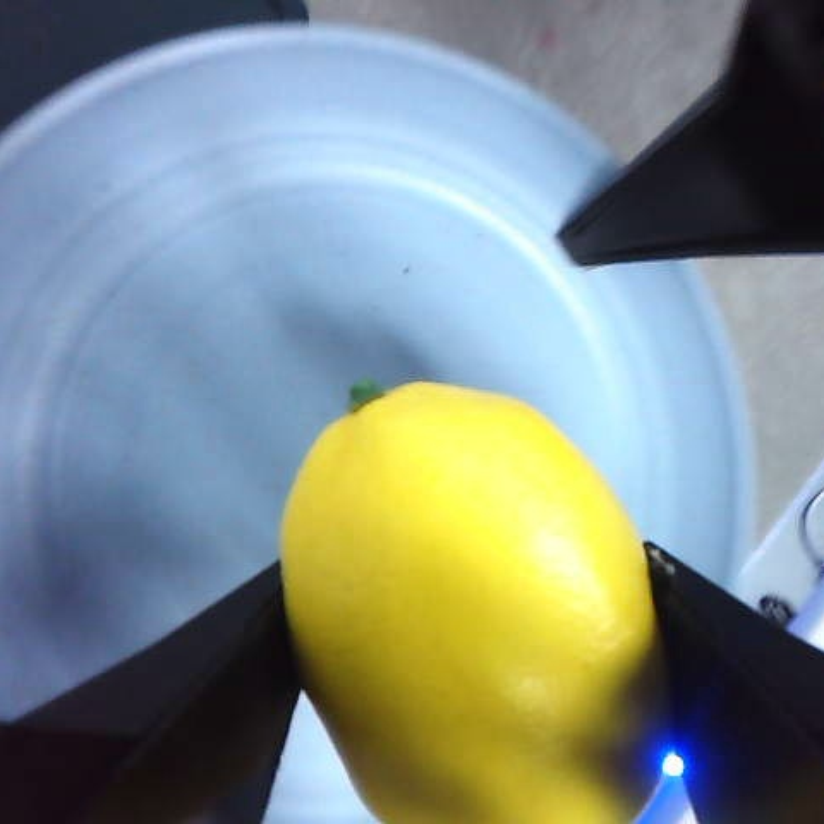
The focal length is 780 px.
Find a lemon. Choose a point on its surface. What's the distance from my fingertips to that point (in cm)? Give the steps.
Where the fingertips would meet: pixel (475, 571), depth ≈ 13.3 cm
Lemon: pixel (469, 608), depth ≈ 11.0 cm
Ahead = object depth − fingertip depth = 11.0 − 13.3 = -2.3 cm
Right of the fingertips ≈ -0.1 cm
Down from the fingertips ≈ 0.1 cm
Straight-line distance = √(ahead² + right² + down²) = √((-2.3)² + (-0.1)² + 0.1²) = 2.3 cm
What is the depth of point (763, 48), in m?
0.173
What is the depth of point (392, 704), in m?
0.114
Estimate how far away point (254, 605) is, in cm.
12.3
